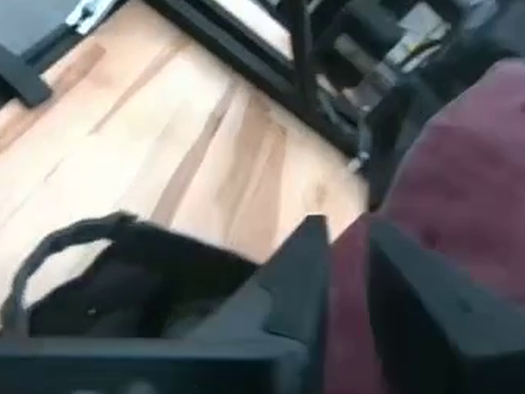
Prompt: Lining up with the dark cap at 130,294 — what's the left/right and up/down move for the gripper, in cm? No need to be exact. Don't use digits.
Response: left: ten centimetres, then down: twelve centimetres

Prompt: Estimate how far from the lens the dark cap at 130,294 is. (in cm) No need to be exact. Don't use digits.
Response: twenty-nine centimetres

